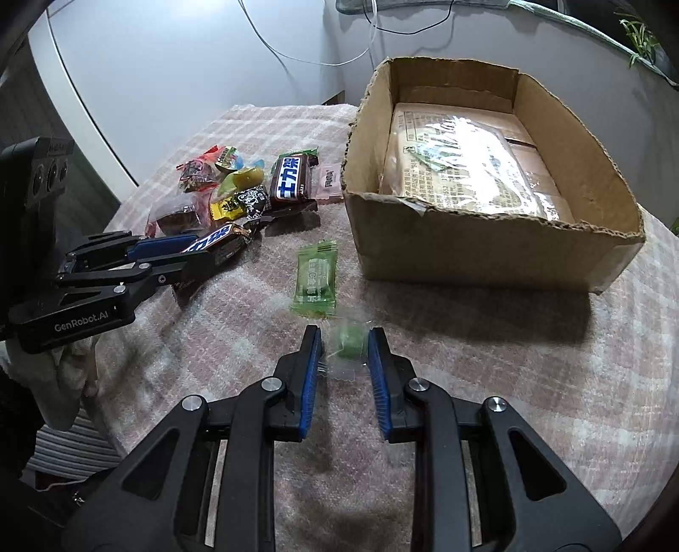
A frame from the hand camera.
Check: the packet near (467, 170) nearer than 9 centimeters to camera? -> no
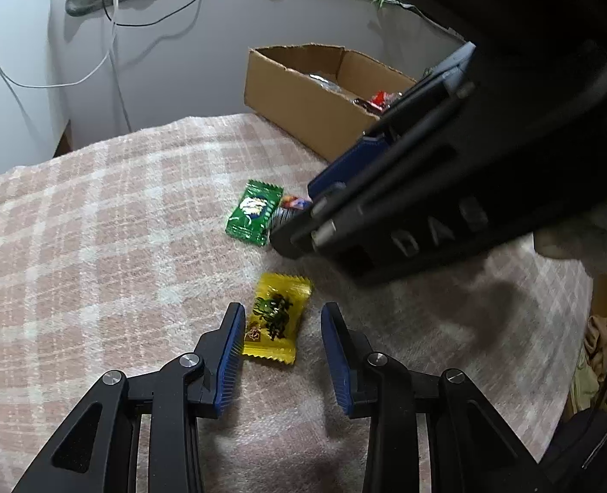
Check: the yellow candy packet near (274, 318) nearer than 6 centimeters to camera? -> no
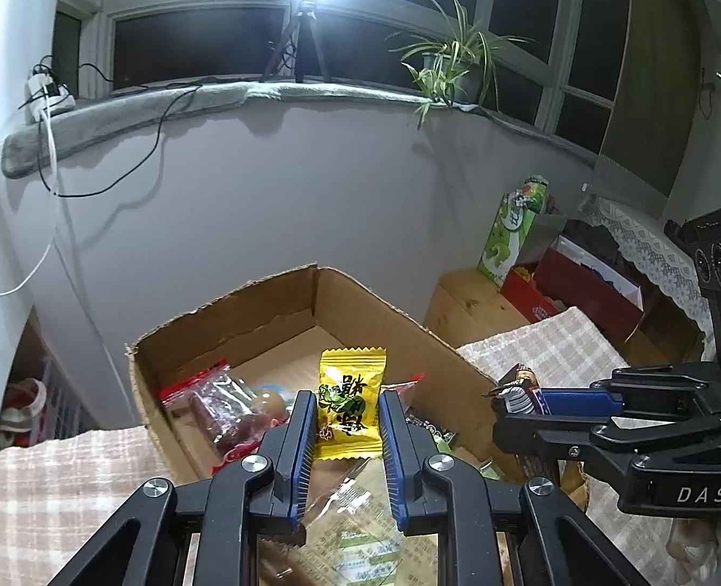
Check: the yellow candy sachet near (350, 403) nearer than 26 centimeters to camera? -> yes
